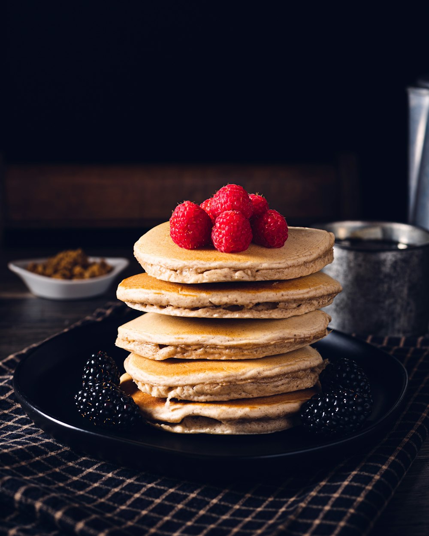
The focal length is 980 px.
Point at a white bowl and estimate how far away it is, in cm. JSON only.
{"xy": [67, 284], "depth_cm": 77.3}
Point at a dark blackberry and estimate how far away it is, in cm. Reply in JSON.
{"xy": [336, 412], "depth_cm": 50.9}
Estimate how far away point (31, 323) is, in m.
0.73
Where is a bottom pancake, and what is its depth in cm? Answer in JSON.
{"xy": [220, 411], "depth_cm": 51.1}
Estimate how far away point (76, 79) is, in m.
1.08
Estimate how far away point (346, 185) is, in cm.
103.1
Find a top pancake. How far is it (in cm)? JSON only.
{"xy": [234, 265], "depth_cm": 51.3}
